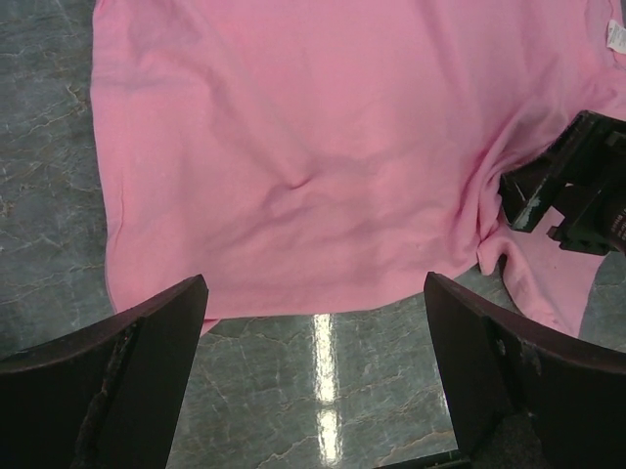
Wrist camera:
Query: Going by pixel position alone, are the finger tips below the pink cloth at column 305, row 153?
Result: Yes
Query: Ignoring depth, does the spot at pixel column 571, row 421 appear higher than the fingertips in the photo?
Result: No
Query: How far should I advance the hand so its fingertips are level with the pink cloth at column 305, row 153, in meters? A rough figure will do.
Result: 0.18 meters
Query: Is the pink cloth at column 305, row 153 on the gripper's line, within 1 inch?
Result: No
